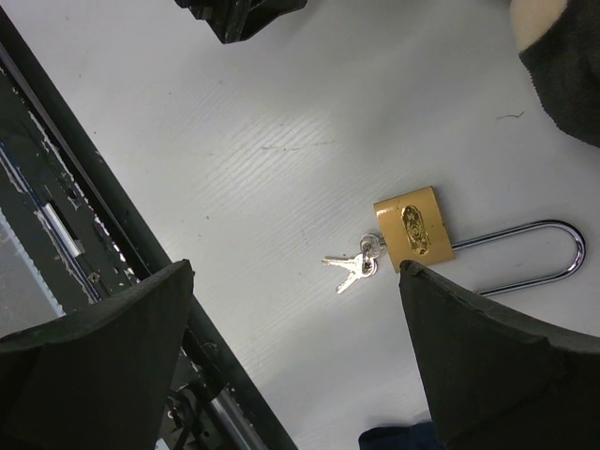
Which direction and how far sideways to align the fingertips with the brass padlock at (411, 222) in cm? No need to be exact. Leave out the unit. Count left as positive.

-8

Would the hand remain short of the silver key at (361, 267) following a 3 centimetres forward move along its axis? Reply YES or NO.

YES.

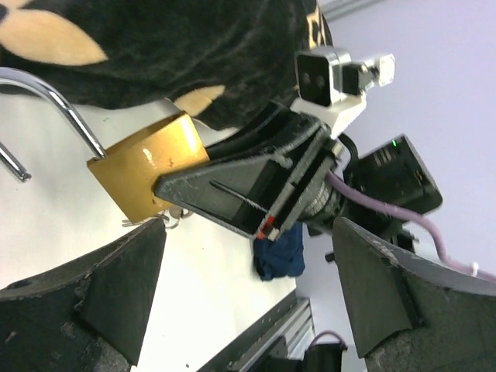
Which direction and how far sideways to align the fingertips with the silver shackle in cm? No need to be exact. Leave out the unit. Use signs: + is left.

10

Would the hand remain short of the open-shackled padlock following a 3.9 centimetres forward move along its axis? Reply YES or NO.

YES.

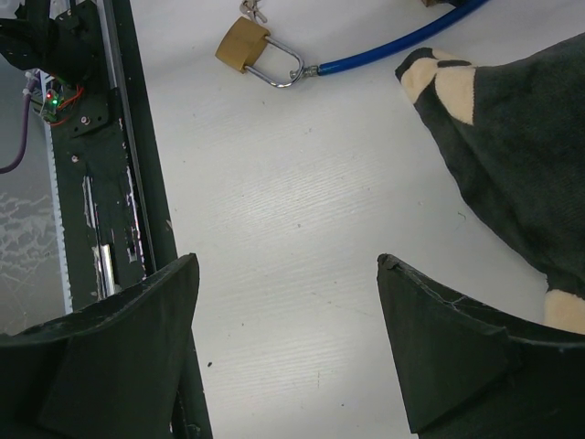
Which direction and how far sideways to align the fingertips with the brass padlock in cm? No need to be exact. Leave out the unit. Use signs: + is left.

5

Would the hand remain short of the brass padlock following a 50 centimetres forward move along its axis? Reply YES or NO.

NO.

